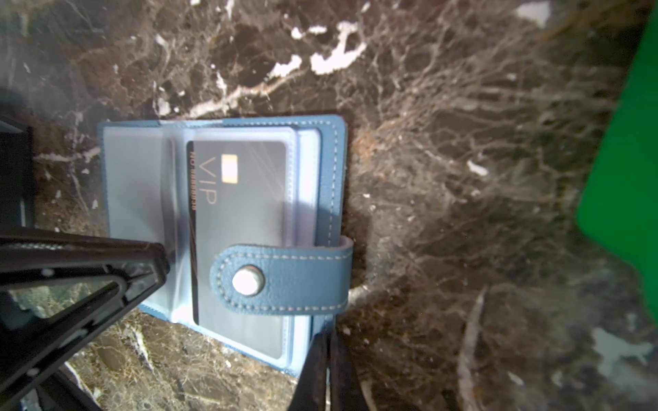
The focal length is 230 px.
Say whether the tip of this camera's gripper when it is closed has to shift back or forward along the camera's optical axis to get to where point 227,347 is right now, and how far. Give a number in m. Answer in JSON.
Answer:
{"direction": "forward", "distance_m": 0.030}

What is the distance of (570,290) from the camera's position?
0.07 meters

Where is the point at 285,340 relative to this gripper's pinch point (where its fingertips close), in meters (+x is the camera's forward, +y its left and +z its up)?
(0.003, 0.016, 0.001)

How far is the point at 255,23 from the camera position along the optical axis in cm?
9.6

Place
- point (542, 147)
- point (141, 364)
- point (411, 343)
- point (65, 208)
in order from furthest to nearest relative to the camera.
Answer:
point (65, 208), point (141, 364), point (411, 343), point (542, 147)

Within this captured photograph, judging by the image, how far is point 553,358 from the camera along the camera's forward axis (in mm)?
68

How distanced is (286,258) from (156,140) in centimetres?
9.3

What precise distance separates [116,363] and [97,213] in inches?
4.25

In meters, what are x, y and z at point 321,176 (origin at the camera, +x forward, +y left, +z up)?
(0.085, 0.002, 0.013)

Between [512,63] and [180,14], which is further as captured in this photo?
[180,14]

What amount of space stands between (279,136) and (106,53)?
0.14m

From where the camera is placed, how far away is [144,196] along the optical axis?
12.3 cm

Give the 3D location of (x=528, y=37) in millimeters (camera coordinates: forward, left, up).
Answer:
(63, -55, 45)

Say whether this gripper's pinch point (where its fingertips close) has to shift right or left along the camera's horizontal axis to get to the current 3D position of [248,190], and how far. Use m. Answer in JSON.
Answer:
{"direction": "left", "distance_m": 0.031}

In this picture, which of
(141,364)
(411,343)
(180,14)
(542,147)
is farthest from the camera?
(141,364)

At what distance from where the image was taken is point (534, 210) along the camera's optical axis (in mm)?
66

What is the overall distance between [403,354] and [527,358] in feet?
0.12

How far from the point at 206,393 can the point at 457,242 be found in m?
0.16

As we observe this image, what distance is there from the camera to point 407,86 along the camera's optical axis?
7.6 cm

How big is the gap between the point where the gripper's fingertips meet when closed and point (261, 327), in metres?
0.03

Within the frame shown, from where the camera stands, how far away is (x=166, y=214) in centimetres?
11.8

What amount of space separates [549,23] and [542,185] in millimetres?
40

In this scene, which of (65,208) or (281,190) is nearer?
(281,190)

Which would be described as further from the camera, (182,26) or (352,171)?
(182,26)

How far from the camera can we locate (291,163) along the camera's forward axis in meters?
0.09

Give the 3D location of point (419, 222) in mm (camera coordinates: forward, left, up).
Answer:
(79, -32, -3)

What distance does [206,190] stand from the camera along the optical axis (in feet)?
0.34
